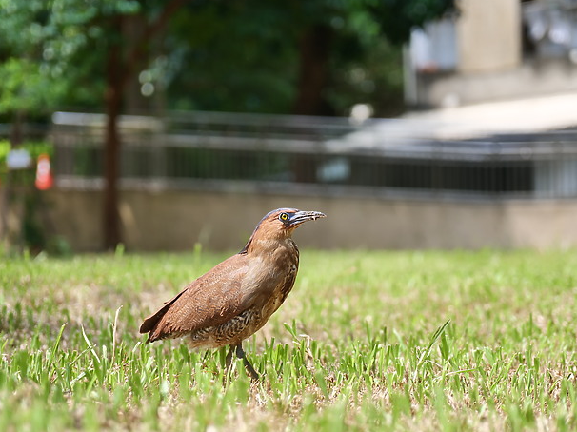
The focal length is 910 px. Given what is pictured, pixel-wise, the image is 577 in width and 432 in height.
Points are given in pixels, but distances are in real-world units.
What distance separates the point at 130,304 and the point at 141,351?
2185 millimetres

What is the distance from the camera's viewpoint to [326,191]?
18.0 meters

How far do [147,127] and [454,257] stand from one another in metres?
7.50

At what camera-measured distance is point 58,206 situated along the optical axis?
16.8 meters

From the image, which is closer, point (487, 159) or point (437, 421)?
point (437, 421)

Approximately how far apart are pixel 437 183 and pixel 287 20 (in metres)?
4.36

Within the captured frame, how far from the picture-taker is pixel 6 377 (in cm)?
376

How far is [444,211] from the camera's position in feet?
59.0

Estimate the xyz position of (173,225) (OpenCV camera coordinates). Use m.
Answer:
(-2.26, 0.20, 17.83)

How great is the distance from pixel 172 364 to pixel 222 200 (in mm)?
13361

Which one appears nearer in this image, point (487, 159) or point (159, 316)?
point (159, 316)

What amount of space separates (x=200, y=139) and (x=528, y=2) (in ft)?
29.4

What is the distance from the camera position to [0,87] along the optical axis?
54.1ft

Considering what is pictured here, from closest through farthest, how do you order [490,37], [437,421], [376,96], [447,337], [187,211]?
[437,421]
[447,337]
[187,211]
[490,37]
[376,96]

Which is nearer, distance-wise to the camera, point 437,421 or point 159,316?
point 437,421

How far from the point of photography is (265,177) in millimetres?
17962

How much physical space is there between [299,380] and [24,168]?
1309 cm

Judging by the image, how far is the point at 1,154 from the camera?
17029mm

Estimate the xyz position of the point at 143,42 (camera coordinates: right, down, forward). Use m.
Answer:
(-2.43, -2.91, 15.19)

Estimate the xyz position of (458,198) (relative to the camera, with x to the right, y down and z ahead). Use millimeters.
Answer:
(3359, -348, 17934)

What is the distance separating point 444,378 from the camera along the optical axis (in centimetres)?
440

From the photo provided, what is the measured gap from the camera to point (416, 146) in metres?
18.1

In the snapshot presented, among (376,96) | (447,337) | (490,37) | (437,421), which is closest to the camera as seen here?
(437,421)
